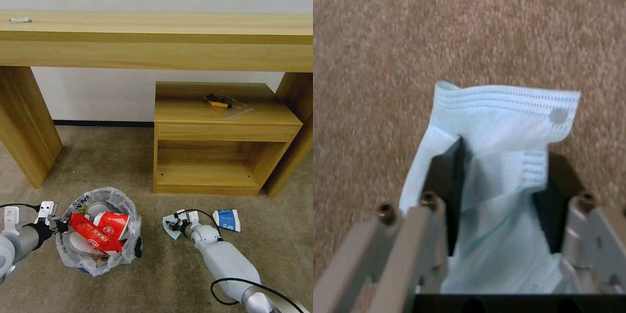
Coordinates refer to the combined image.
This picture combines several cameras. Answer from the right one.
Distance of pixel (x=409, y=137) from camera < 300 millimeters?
Yes
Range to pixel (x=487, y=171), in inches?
Approx. 4.5 inches
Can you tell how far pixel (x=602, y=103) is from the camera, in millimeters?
Approx. 134 millimeters
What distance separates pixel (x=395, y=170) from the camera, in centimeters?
Approx. 15.3 centimeters
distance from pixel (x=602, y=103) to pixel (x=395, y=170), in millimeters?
Approx. 145 millimeters
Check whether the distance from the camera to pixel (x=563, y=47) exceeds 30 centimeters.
No
